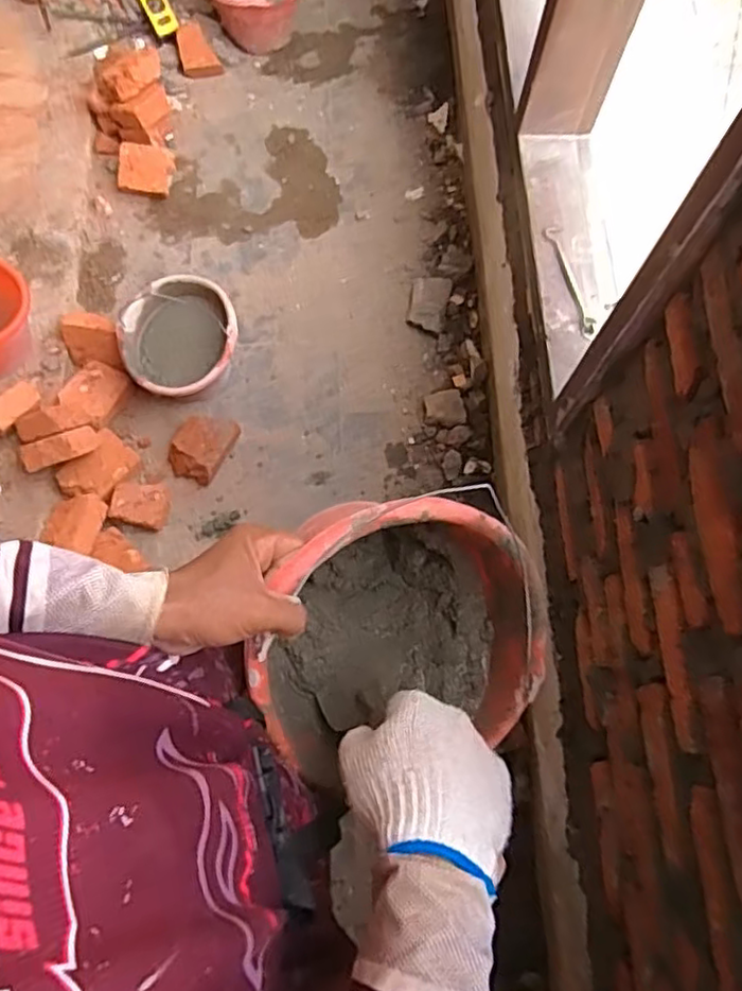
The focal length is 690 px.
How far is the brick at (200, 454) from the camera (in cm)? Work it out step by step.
Endpoints: (229, 419), (197, 484)
Real size ≈ 15.1 cm
Apparent size = √((229 - 197)² + (484 - 419)²) = 72 px
Distance from the camera = focal length · real size / apparent size = 690 · 15.1 / 72 = 144.7 cm
